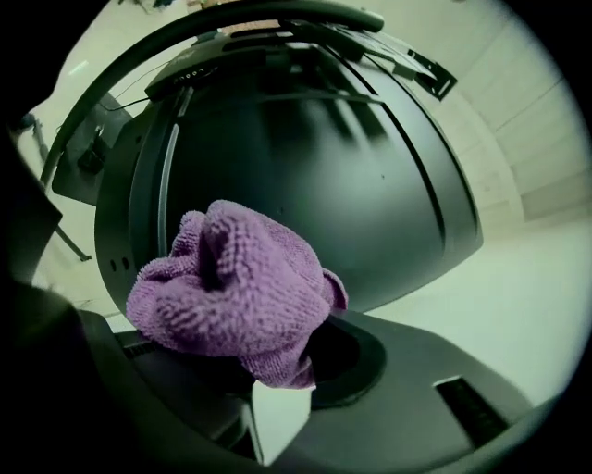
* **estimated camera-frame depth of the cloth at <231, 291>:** 2.1 inches
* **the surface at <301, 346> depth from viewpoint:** 2.7 inches
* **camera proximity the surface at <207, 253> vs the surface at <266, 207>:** The surface at <207, 253>
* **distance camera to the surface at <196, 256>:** 2.4 inches
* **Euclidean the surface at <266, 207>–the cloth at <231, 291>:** 11.8 inches
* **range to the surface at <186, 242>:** 2.5 inches
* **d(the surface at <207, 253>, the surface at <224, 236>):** 0.5 inches
